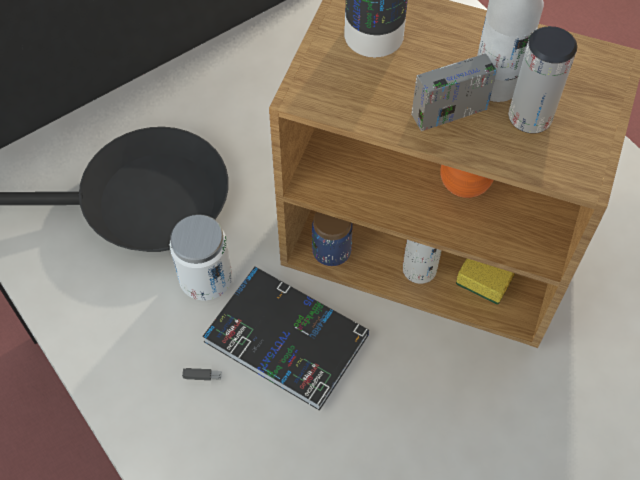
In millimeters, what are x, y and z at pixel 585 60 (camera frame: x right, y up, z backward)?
(334, 226, -1184)

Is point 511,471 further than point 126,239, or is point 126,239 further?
point 126,239

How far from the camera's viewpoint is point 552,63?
1.014 meters

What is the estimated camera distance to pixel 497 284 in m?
1.418

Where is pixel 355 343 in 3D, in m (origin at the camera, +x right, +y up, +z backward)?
(0.053, -0.154, -1.397)

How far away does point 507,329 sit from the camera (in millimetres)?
1419

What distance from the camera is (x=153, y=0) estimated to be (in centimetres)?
156.8

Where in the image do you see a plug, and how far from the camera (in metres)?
(201, 374), 1.381 metres

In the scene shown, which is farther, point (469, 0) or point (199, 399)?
point (469, 0)

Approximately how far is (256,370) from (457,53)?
54.4 centimetres

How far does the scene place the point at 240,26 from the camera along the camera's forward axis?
174.3cm

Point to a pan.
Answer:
[143, 187]

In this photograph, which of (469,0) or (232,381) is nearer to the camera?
(232,381)

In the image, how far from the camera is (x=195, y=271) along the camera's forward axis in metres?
1.369

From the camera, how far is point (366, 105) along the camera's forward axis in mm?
1148

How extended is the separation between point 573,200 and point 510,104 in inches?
5.83

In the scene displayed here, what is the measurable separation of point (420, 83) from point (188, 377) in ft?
1.899

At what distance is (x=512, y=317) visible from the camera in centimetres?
142.9

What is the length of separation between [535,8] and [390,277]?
55.1cm
